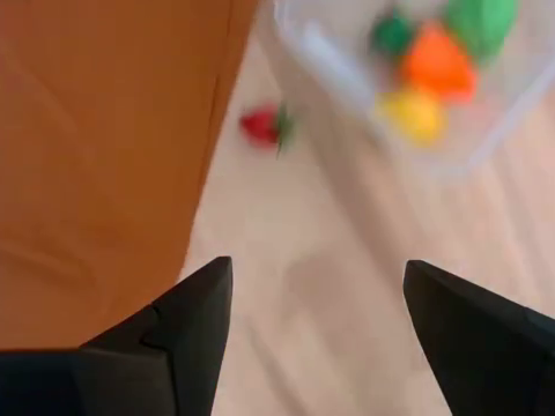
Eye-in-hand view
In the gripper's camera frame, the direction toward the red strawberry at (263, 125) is up.
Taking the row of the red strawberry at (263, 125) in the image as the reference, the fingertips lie below it.
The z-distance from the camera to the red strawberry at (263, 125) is 27.8 centimeters.
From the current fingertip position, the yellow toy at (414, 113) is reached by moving 8.6 centimeters right, 2.7 centimeters up and 18.0 centimeters forward.
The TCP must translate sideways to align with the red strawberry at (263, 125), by 2.3 centimeters left.
